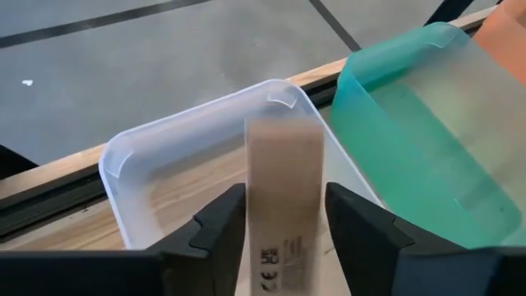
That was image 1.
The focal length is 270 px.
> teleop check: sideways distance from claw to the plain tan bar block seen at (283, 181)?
Left: 0.3cm.
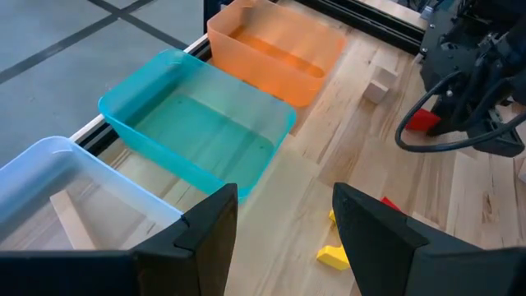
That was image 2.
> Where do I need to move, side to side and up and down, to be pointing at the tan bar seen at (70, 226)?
Left: 19.2cm, down: 9.5cm.
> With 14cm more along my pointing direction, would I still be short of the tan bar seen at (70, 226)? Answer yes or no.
No.
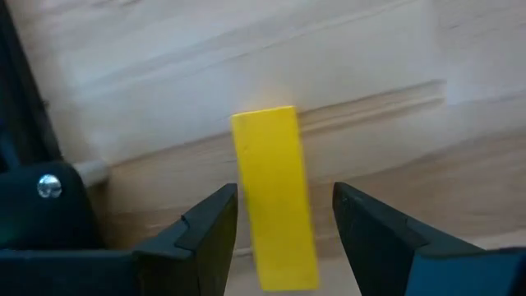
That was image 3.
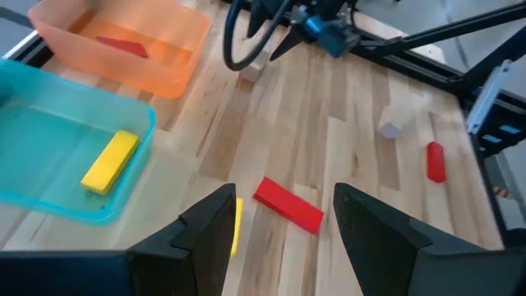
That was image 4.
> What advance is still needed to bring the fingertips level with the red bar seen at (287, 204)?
19.2cm.
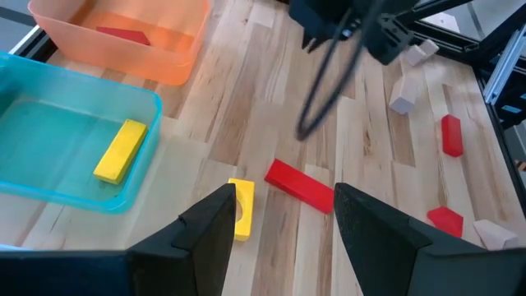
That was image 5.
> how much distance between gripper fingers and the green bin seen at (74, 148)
29.4cm.
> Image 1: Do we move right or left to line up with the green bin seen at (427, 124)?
Right.
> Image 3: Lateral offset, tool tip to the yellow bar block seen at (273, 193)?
Left: 0.7cm.
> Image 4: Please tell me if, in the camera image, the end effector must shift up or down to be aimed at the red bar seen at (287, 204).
Down.
